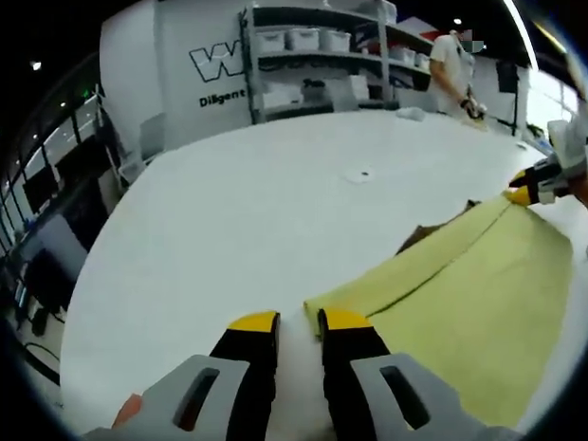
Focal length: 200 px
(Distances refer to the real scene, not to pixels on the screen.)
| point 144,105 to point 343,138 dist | 208 centimeters |
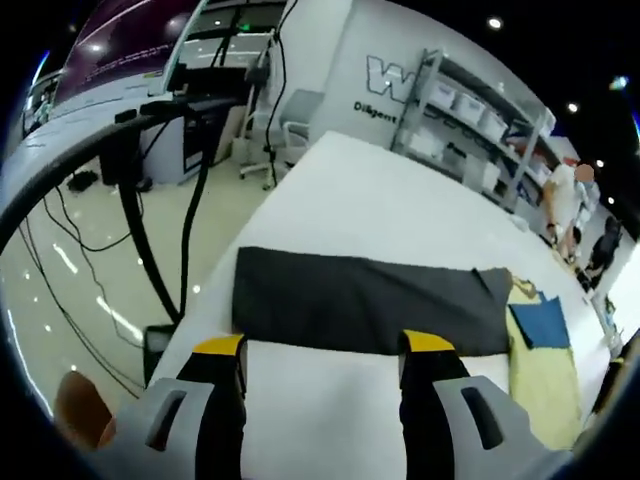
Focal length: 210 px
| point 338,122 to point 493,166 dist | 192 centimeters |
